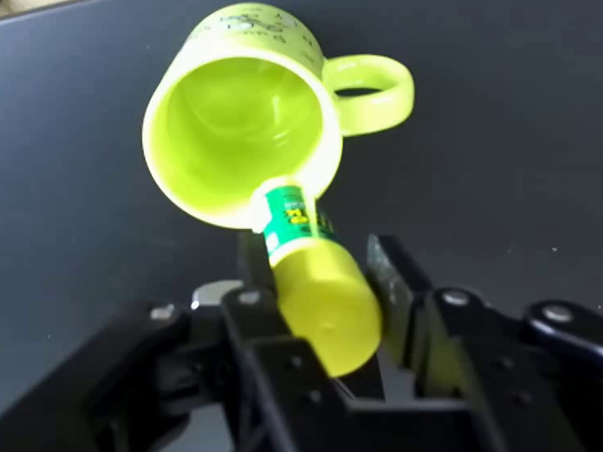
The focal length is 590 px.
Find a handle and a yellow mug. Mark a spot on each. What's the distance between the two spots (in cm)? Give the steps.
Handle: at (371, 112), depth: about 26.6 cm
Yellow mug: at (249, 117), depth: about 34.9 cm
Offset in the image plane: about 5.1 cm
Depth offset = 34.9 - 26.6 = 8.3 cm
Total distance = sqrt(offset in the image plane^2 + depth offset^2) = sqrt(5.1^2 + 8.3^2) = 9.7 cm
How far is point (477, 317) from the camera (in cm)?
12.0
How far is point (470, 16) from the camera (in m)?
0.314
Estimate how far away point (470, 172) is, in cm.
36.0
